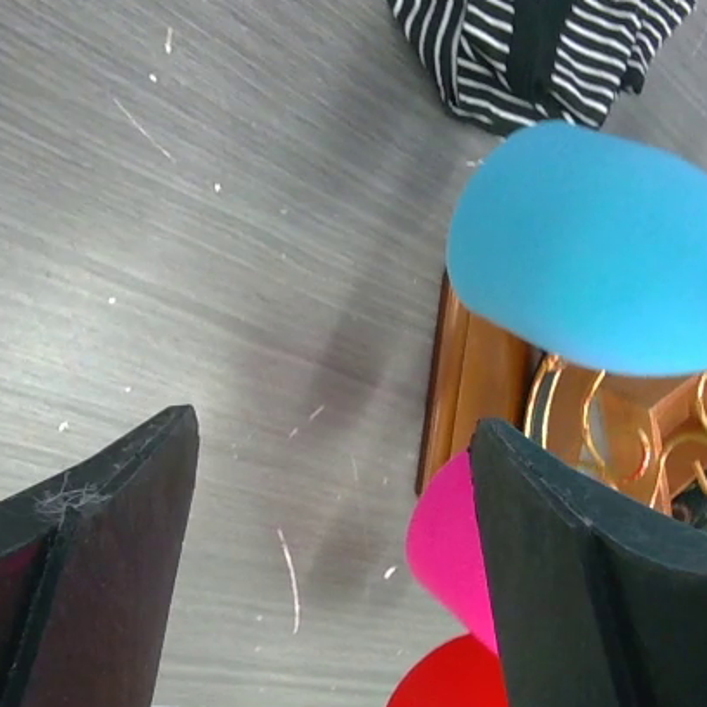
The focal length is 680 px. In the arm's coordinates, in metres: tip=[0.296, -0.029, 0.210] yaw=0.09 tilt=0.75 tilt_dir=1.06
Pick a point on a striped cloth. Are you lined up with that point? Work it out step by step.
Striped cloth: pixel (532, 21)
Going straight down, the gripper lands at: (137, 272)
Offset right in the picture: about 0.211 m
Offset up in the picture: about 0.124 m
Picture right, in the arm's axes = (cos(yaw), sin(yaw)) = (cos(0.09), sin(0.09)) = (0.996, 0.090)
Picture up, in the arm's axes = (-sin(yaw), cos(yaw)) = (-0.090, 0.996)
Move = offset right * picture right + offset up * picture up = 0.211 * (0.996, 0.090) + 0.124 * (-0.090, 0.996) = (0.199, 0.142) m
New position = tip + move = (0.296, -0.029) + (0.199, 0.142) = (0.495, 0.113) m
Distance to move = sqrt(0.199^2 + 0.142^2) = 0.244 m
Lined up (within 0.02 m)? 0.244 >= 0.02, so no
